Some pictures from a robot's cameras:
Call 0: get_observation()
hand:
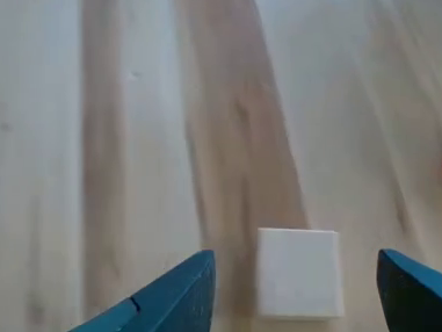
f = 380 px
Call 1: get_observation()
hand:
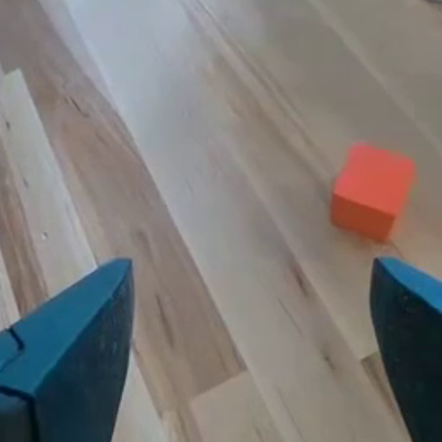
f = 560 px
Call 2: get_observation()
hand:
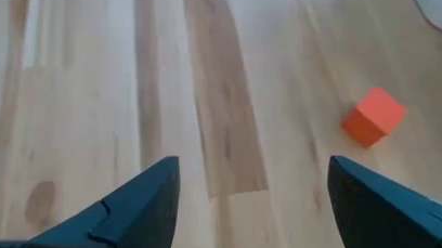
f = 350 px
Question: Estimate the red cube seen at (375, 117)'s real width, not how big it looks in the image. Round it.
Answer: It measures about 4 cm.

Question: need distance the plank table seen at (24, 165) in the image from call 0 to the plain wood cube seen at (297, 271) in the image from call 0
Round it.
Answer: My estimate is 12 cm.

